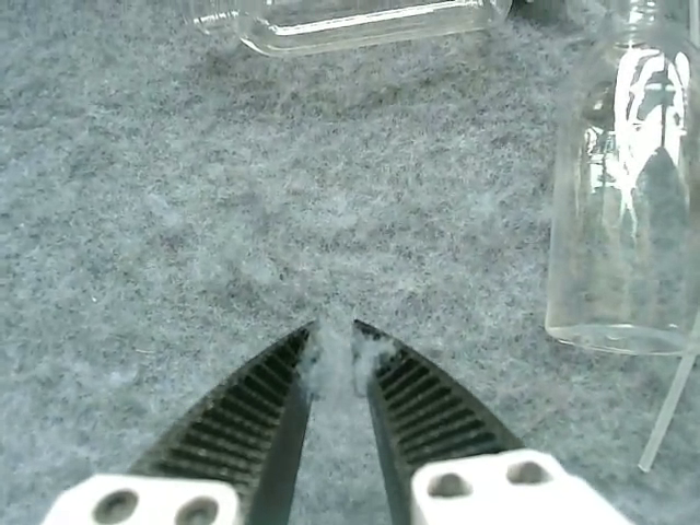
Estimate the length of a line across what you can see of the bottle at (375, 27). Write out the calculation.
True span: about 11.2 cm
Edge pixels: (198, 27), (487, 27)
Span in pixels = 487 - 198 = 289 px
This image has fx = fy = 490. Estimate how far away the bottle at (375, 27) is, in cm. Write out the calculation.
Depth = focal length * true span / span in pixels = 490 * 11.2 / 289 = 19.0 cm
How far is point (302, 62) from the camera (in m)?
0.189
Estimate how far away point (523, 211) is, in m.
0.167
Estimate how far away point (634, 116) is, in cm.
14.1
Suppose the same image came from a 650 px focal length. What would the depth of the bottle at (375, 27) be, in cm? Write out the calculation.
Depth = focal length * true span / span in pixels = 650 * 11.2 / 289 = 25.2 cm
